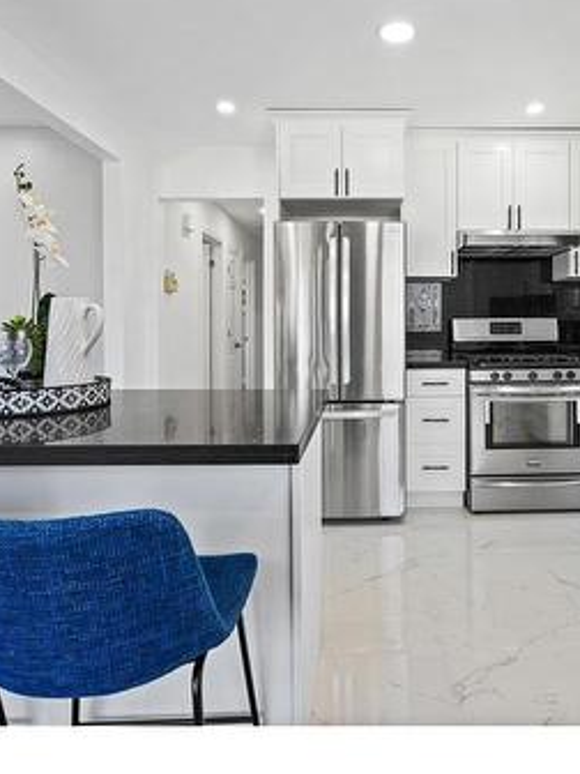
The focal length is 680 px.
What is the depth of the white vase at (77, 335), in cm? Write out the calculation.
Endpoints: (78, 297), (69, 385)
True size ≈ 22.9 cm
Size in pixels = √((78 - 69)² + (385 - 297)²) = 88 px
Depth = focal length × true size / size in pixels = 680 × 22.9 / 88 = 177.0 cm
